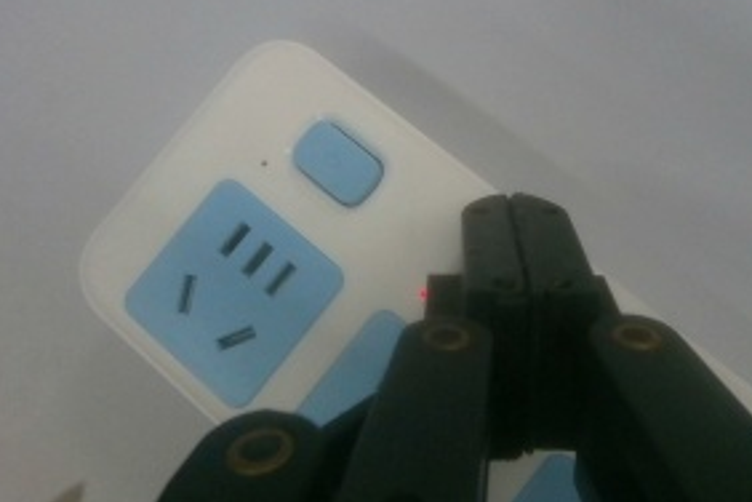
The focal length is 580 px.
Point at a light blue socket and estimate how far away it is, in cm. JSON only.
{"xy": [233, 287], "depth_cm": 11.5}
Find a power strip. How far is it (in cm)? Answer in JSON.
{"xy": [225, 150], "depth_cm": 12.0}
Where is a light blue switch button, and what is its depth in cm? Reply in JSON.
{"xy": [340, 161], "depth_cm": 11.6}
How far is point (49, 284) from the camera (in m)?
0.146
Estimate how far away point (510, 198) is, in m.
0.100
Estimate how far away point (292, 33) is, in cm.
15.8
